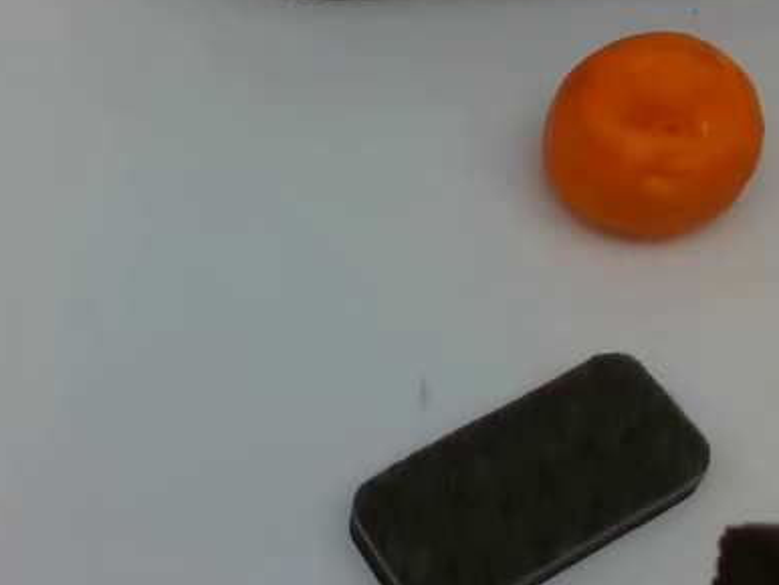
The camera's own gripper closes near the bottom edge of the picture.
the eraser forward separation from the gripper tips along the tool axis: 22.0 centimeters.
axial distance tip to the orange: 30.4 centimeters.
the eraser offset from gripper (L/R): Right: 8.3 centimeters.
